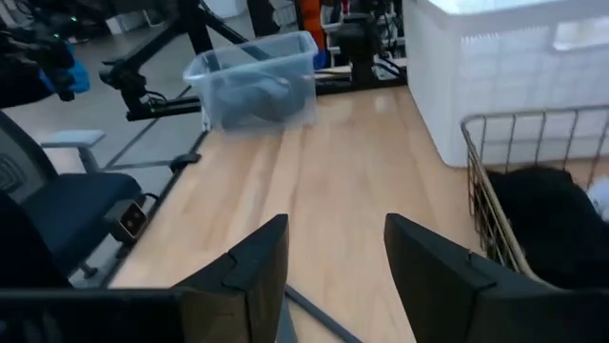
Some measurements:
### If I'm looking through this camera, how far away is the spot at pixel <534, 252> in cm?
25.4 centimeters

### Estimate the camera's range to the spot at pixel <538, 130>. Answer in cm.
38.6 centimeters

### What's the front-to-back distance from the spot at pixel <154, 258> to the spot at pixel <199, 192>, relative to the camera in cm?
10.3 centimeters

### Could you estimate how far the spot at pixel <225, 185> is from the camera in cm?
52.5 centimeters

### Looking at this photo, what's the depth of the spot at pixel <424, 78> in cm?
50.4 centimeters

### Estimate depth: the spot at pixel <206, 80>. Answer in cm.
55.5 centimeters

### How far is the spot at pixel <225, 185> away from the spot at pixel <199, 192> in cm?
4.5 centimeters

